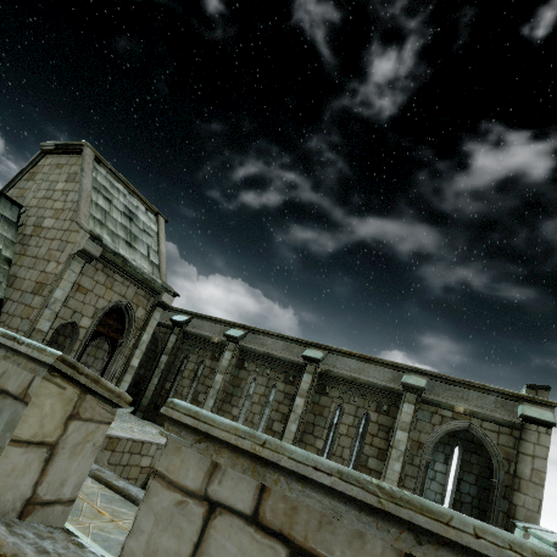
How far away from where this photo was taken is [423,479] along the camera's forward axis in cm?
1223

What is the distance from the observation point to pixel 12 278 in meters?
11.6

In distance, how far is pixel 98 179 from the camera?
1345cm

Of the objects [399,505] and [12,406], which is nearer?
[399,505]

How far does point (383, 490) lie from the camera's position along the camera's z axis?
1.25 metres

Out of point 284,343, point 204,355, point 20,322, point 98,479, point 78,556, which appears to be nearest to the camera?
point 78,556

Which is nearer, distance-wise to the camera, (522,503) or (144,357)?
(522,503)

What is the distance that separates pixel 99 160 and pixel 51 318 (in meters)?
6.21

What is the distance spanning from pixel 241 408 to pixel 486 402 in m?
8.79

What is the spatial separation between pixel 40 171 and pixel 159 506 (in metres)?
15.6

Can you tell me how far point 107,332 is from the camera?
1269cm

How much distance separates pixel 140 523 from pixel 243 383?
49.3 feet

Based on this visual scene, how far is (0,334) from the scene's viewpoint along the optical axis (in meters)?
2.30

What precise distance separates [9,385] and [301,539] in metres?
1.81

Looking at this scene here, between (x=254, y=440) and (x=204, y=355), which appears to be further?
(x=204, y=355)

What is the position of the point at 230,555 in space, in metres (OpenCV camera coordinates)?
(-0.17, 0.97, 1.33)

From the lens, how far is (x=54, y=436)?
211cm

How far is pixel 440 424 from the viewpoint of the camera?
41.8 feet

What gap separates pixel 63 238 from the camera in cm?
1156

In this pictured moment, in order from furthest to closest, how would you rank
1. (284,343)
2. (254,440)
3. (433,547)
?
(284,343), (254,440), (433,547)

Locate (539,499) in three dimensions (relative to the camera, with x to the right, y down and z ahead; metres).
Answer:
(7.12, 6.07, 10.78)

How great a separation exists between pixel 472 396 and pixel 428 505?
531 inches

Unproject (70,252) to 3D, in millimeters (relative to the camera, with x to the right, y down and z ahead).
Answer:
(-6010, -708, 11022)
